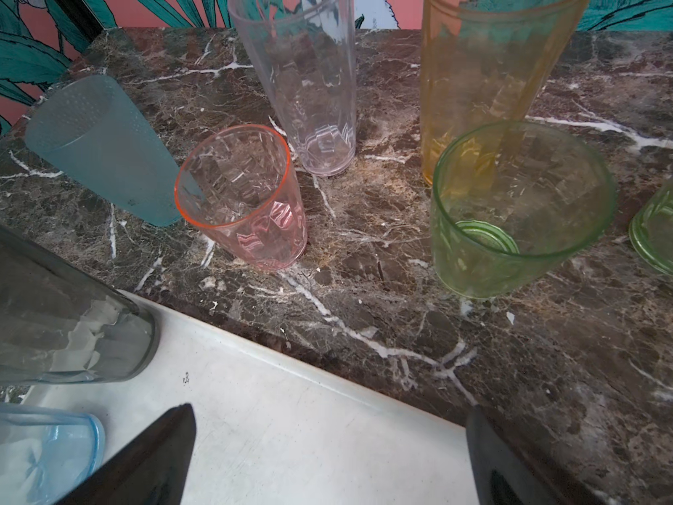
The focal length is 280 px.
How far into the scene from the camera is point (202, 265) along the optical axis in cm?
27.4

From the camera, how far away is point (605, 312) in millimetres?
200

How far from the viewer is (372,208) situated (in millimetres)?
270

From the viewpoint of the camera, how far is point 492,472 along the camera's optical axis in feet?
0.256

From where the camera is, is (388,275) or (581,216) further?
(388,275)

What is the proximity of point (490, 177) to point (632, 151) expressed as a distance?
0.516ft

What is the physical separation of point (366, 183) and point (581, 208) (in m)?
0.168

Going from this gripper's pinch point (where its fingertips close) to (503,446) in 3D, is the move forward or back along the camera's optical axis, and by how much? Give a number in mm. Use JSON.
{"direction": "back", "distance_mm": 22}

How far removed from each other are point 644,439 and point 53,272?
0.361m

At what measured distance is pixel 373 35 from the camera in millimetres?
386

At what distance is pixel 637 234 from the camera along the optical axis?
215mm

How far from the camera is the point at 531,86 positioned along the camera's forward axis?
169mm

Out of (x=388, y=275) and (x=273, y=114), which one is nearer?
(x=388, y=275)

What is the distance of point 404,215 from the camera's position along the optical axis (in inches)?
10.27

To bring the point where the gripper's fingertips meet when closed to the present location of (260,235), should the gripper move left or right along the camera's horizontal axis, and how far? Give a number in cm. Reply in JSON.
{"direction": "left", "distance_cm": 4.8}

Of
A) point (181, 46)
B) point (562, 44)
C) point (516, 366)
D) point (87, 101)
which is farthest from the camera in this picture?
point (181, 46)

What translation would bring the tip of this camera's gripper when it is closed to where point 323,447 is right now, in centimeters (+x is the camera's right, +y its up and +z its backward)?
(-0.5, -7.1, -9.6)

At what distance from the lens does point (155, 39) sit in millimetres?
493

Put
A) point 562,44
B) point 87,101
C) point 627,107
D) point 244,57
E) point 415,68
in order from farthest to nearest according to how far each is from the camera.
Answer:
point 244,57, point 415,68, point 627,107, point 87,101, point 562,44

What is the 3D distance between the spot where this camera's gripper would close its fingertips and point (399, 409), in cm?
11.0

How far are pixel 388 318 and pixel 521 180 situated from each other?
0.127 meters

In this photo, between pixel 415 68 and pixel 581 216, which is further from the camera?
pixel 415 68

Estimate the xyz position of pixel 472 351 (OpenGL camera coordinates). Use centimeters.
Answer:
(9.7, -6.6, -20.3)

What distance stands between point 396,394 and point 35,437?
235 millimetres

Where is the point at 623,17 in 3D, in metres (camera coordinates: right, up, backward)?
(0.302, 0.232, -0.315)

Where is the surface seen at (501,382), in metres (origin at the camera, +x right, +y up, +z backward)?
(0.111, -0.082, -0.192)

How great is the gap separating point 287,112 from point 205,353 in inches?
7.82
